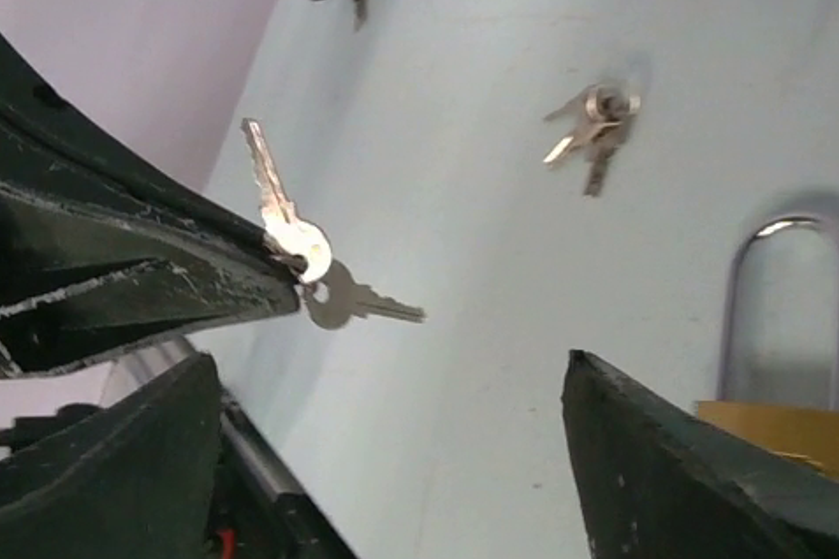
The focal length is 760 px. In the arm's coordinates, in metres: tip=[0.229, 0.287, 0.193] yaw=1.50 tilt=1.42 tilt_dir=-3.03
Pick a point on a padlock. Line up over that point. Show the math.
Padlock: pixel (783, 431)
Where the gripper would land: (810, 478)
Error right in the picture ~ 0.002 m
Error up in the picture ~ 0.012 m
Picture right, in the arm's axes = (cos(yaw), sin(yaw)) = (cos(1.50), sin(1.50)) = (0.071, 0.997)
Picture up, in the arm's axes = (-sin(yaw), cos(yaw)) = (-0.997, 0.071)
Move = error right * picture right + error up * picture up = 0.002 * (0.071, 0.997) + 0.012 * (-0.997, 0.071) = (-0.012, 0.003) m
Target = tip + move = (0.229, 0.287) + (-0.012, 0.003) = (0.217, 0.290) m
Distance to move = sqrt((-0.012)**2 + 0.003**2) = 0.012 m
Lined up to begin with (within 0.02 m)? 0.012 < 0.02, so yes
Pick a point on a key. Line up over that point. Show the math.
Key: pixel (280, 217)
Where the gripper would land: (810, 478)
Error right in the picture ~ -0.039 m
Error up in the picture ~ 0.050 m
Picture right, in the arm's axes = (cos(yaw), sin(yaw)) = (cos(1.50), sin(1.50)) = (0.071, 0.997)
Picture up, in the arm's axes = (-sin(yaw), cos(yaw)) = (-0.997, 0.071)
Move = error right * picture right + error up * picture up = -0.039 * (0.071, 0.997) + 0.050 * (-0.997, 0.071) = (-0.053, -0.035) m
Target = tip + move = (0.229, 0.287) + (-0.053, -0.035) = (0.176, 0.252) m
Distance to move = sqrt((-0.053)**2 + (-0.035)**2) = 0.064 m
Lined up to begin with (within 0.02 m)? 0.064 >= 0.02, so no
